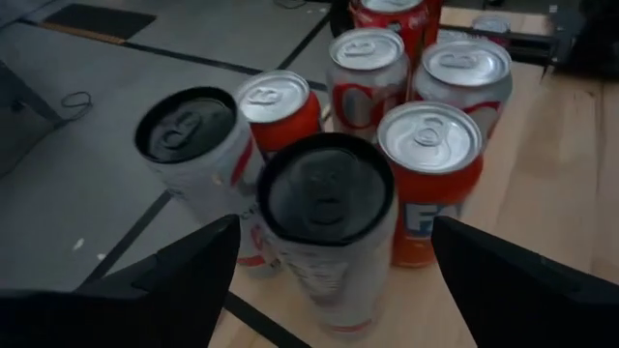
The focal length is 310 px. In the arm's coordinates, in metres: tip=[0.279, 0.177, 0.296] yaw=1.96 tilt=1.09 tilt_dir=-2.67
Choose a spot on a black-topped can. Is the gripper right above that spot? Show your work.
Black-topped can: at (327, 198)
Where the gripper would land: (345, 257)
Error right in the picture: about -0.006 m
Error up in the picture: about 0.021 m
Picture right, in the arm's axes = (cos(yaw), sin(yaw)) = (cos(1.96), sin(1.96)) = (-0.379, 0.925)
Picture up, in the arm's axes = (-sin(yaw), cos(yaw)) = (-0.925, -0.379)
Move = error right * picture right + error up * picture up = -0.006 * (-0.379, 0.925) + 0.021 * (-0.925, -0.379) = (-0.017, -0.014) m
Target = tip + move = (0.279, 0.177) + (-0.017, -0.014) = (0.262, 0.163) m
Distance to move = sqrt((-0.017)^2 + (-0.014)^2) = 0.022 m
Lined up (within 0.02 m)? 0.022 >= 0.02, so no
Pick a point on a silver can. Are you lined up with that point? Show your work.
Silver can: at (368, 71)
Where the gripper would land: (345, 257)
Error right in the picture: about 0.026 m
Error up in the picture: about 0.140 m
Picture right, in the arm's axes = (cos(yaw), sin(yaw)) = (cos(1.96), sin(1.96)) = (-0.379, 0.925)
Picture up, in the arm's axes = (-sin(yaw), cos(yaw)) = (-0.925, -0.379)
Move = error right * picture right + error up * picture up = 0.026 * (-0.379, 0.925) + 0.140 * (-0.925, -0.379) = (-0.139, -0.029) m
Target = tip + move = (0.279, 0.177) + (-0.139, -0.029) = (0.140, 0.148) m
Distance to move = sqrt((-0.139)^2 + (-0.029)^2) = 0.142 m
Lined up (within 0.02 m)? 0.142 >= 0.02, so no
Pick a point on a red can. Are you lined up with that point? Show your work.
Red can: at (400, 15)
Where the gripper would land: (345, 257)
Error right in the picture: about 0.061 m
Error up in the picture: about 0.209 m
Picture right, in the arm's axes = (cos(yaw), sin(yaw)) = (cos(1.96), sin(1.96)) = (-0.379, 0.925)
Picture up, in the arm's axes = (-sin(yaw), cos(yaw)) = (-0.925, -0.379)
Move = error right * picture right + error up * picture up = 0.061 * (-0.379, 0.925) + 0.209 * (-0.925, -0.379) = (-0.216, -0.023) m
Target = tip + move = (0.279, 0.177) + (-0.216, -0.023) = (0.063, 0.154) m
Distance to move = sqrt((-0.216)^2 + (-0.023)^2) = 0.217 m
Lined up (within 0.02 m)? 0.217 >= 0.02, so no
